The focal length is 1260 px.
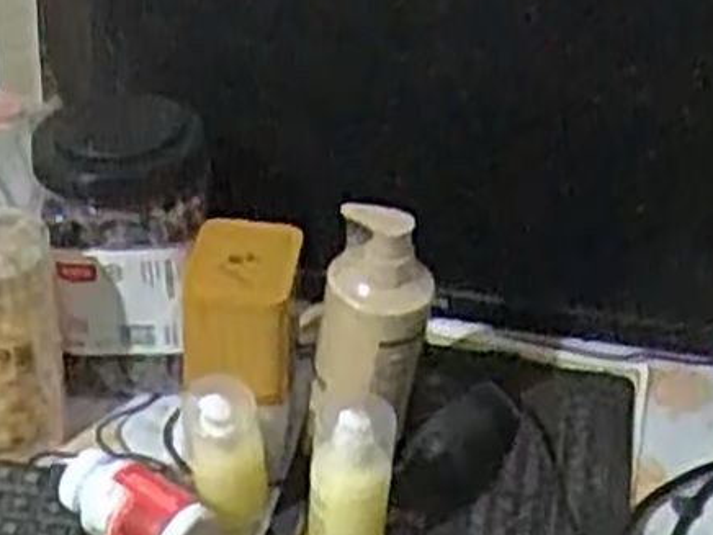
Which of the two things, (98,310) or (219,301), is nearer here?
(219,301)

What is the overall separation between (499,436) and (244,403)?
0.725ft

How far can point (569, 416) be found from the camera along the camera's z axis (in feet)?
2.918

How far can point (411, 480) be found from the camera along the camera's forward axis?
82.3cm

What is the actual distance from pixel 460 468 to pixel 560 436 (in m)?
0.076

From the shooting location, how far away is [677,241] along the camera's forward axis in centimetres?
97.6

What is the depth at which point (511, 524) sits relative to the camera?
809 millimetres

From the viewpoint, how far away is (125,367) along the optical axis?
87.7cm

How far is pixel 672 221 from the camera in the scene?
974 mm

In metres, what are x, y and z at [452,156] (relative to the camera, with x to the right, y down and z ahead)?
(0.067, -0.080, 0.937)

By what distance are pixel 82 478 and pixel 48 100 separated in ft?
0.997

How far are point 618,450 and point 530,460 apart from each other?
5.6cm

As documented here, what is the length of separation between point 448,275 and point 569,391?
5.20 inches

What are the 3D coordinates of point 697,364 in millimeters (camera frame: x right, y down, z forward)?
(245, 71, 972)

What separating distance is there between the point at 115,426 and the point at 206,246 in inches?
5.91

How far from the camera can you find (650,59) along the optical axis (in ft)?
2.934

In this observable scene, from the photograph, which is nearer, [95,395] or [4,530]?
[4,530]

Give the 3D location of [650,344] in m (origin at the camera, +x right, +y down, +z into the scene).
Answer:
(0.215, 0.058, 0.987)

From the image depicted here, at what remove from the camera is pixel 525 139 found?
932 mm

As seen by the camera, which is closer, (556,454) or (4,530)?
(4,530)

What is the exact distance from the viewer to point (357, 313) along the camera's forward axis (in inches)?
29.75
